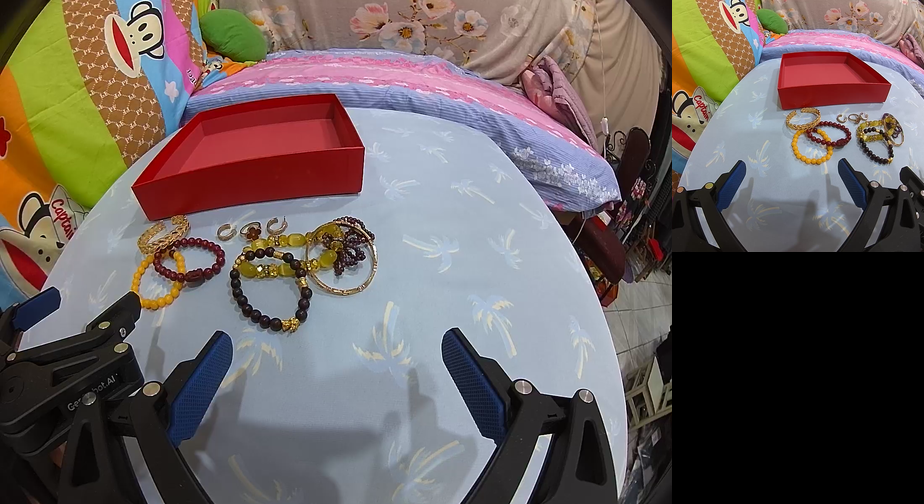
1. Depth reading at the gold cuff at [803, 120]? Reply in plain English.
I'd say 8.3 in.
2. From where this photo was taken, how far away is the empty red box at [831, 93]? Reply in plain English.
It's roughly 8.0 in from the lens.
3. What's the distance between the gold cuff at [803, 120] and the table at [771, 194]? Reply in plain English.
They're about 5.2 in apart.
4. Tell me the distance from the viewpoint to the table at [771, 194]. Reply in plain English.
Approximately 5.2 in.
5. Report the point-to-point distance between point [778, 133] and the empty red box at [831, 93]. Reply in plain English.
It's about 4.6 in.
6. What's nearer the camera in this picture, point [743, 176] or point [778, 133]? Reply in plain English.
Point [743, 176] is closest.
